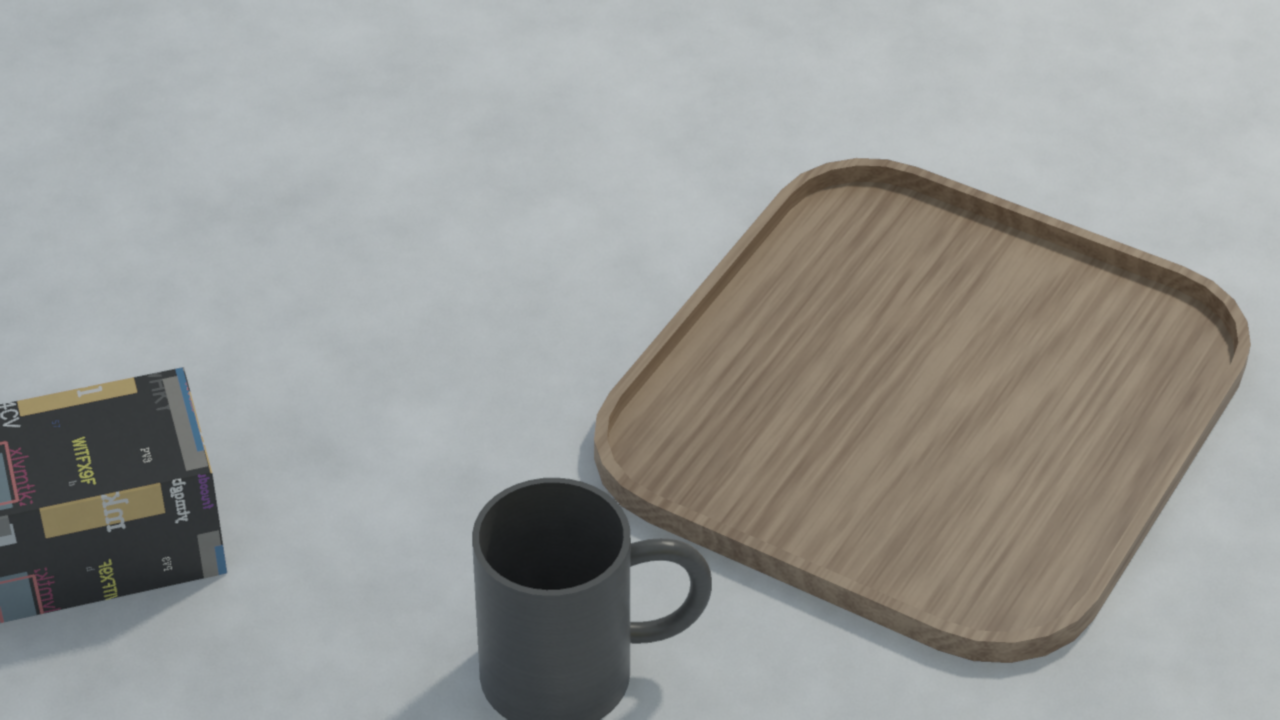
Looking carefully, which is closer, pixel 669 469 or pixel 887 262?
pixel 669 469

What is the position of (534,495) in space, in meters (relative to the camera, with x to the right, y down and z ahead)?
(-0.046, 0.060, 1.238)

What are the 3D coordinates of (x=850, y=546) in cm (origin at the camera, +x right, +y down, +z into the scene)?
(9.9, 8.8, 132.7)

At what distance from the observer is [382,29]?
161.3cm

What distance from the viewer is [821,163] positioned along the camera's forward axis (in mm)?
1530

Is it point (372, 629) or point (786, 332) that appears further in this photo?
point (786, 332)

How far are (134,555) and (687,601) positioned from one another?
0.839 feet

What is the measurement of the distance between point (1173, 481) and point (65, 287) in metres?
0.571

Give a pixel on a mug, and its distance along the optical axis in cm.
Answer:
(569, 628), 120.4 cm

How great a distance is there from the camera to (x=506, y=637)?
1216mm

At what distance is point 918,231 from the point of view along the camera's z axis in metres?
1.487

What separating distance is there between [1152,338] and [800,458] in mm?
201

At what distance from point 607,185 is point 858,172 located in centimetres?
13.5

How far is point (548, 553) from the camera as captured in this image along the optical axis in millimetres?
1266

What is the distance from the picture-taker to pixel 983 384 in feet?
4.610

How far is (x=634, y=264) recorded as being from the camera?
1472 mm

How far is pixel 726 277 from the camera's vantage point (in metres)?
1.451

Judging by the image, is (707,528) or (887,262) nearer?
(707,528)
